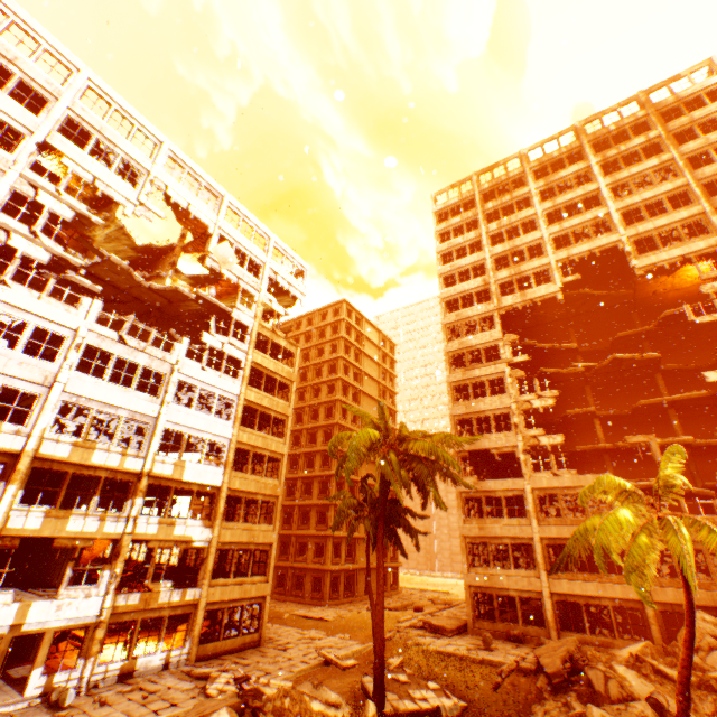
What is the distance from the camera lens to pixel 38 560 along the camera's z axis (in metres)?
21.1

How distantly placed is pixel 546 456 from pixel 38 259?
36.5 meters

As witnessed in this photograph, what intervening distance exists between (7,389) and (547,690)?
28.1 m

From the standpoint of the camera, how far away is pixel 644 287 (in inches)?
1135

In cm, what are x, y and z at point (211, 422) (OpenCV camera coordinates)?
(-930, 407, 2262)

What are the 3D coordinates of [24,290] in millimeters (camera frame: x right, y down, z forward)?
(-15202, -3081, 16297)

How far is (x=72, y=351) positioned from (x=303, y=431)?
1219 inches

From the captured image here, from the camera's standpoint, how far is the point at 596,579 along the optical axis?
2105cm

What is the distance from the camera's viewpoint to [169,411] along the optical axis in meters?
20.6

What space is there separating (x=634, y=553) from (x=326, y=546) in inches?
1241

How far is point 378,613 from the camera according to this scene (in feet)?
48.8

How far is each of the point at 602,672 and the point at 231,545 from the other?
62.6ft

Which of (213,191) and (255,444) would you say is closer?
(255,444)

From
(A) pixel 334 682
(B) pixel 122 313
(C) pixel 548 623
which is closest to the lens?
(A) pixel 334 682

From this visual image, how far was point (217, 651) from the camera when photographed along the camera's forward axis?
19.9 meters

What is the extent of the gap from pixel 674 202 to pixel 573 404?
750 inches

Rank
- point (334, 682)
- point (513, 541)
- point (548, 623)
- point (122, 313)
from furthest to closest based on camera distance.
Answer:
point (122, 313) → point (513, 541) → point (548, 623) → point (334, 682)

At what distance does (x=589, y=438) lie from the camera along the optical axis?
118 feet

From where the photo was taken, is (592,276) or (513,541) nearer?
(513,541)

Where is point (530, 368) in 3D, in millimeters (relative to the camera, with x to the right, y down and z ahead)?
(17119, 948, 35688)

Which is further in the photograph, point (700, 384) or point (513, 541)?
point (700, 384)

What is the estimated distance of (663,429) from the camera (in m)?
32.5

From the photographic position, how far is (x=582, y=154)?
33.2 metres
